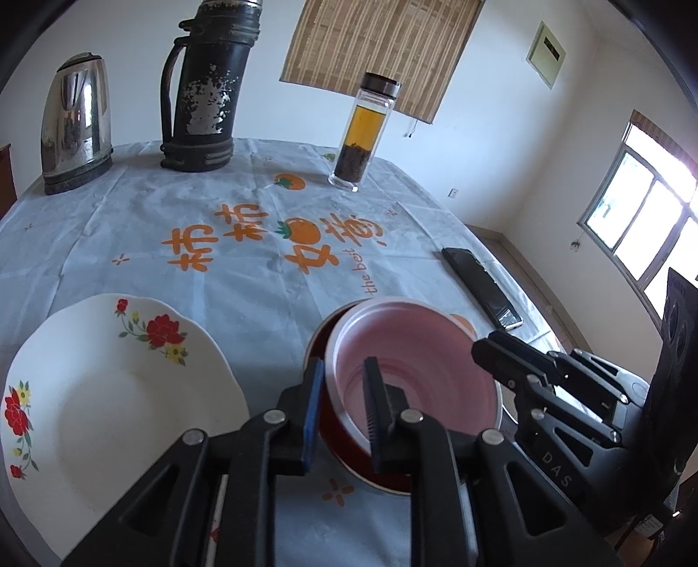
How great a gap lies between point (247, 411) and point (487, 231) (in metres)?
3.36

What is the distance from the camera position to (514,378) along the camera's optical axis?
122mm

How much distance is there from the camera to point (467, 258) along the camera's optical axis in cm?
39.3

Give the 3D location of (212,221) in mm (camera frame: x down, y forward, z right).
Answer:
(-90, 277, -151)

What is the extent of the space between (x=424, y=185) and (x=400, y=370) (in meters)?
2.28

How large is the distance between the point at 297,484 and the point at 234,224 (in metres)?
0.27

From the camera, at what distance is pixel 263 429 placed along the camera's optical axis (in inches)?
2.79

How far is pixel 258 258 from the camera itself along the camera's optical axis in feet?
0.85

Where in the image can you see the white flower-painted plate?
(109, 393)

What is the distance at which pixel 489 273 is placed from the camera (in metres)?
0.41

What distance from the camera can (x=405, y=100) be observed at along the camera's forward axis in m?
1.48

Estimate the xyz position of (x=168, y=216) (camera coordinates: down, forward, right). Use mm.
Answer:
(-98, 261, -207)

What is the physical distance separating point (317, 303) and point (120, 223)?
0.858 ft

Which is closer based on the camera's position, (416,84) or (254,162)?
(254,162)

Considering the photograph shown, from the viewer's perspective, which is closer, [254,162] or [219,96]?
[219,96]

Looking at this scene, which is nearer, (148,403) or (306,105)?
(148,403)

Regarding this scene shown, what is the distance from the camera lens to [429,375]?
17.8 centimetres

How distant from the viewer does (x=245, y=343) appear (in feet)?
0.63
